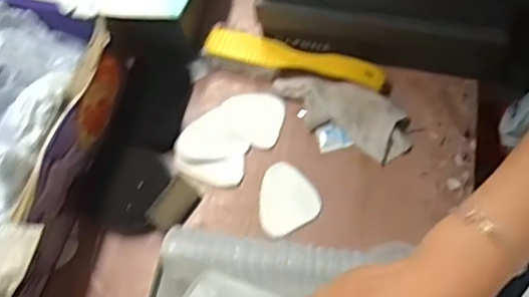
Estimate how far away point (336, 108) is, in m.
0.707
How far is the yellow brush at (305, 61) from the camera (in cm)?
73.8
